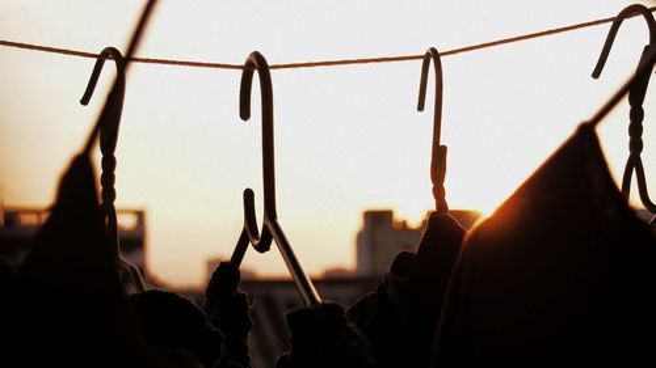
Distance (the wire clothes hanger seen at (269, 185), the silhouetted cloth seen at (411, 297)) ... 10.2 cm.
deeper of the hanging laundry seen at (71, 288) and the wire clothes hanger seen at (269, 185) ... The wire clothes hanger.
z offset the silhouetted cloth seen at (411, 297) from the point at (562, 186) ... 12.3 cm.
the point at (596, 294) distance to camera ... 68.6 cm.
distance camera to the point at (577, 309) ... 68.6 cm.
